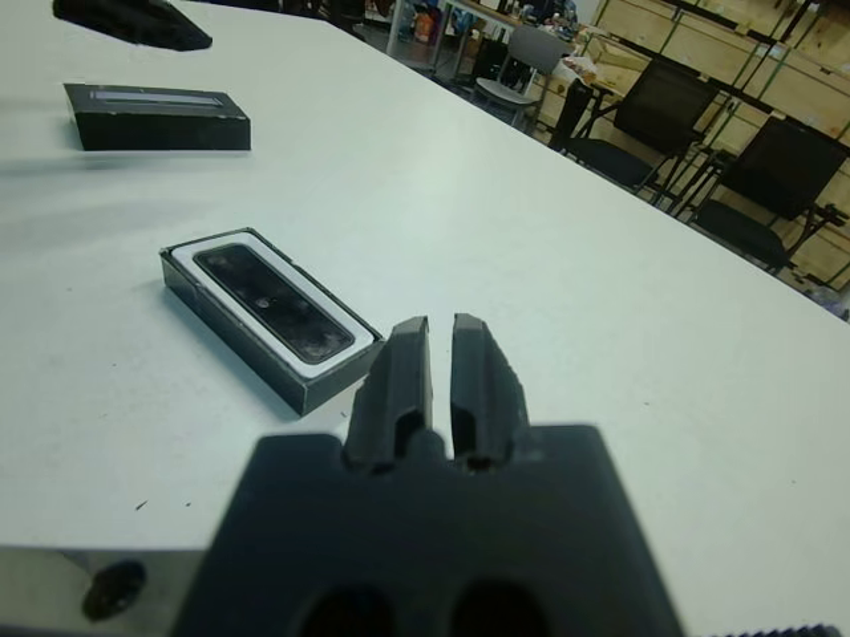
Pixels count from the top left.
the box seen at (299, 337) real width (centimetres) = 5.3
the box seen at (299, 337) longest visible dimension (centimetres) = 10.7
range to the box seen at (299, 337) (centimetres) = 17.6
